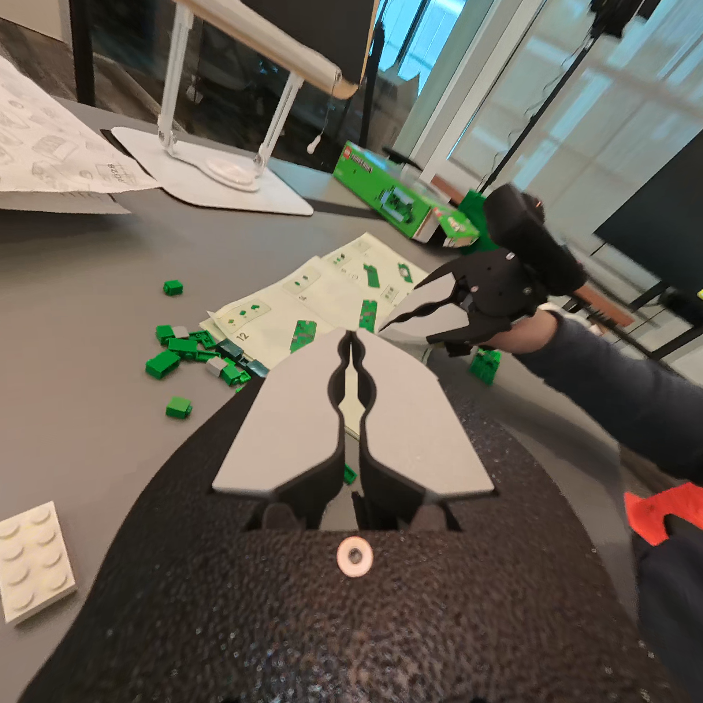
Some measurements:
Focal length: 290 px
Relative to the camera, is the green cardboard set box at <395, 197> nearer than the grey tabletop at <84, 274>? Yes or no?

No

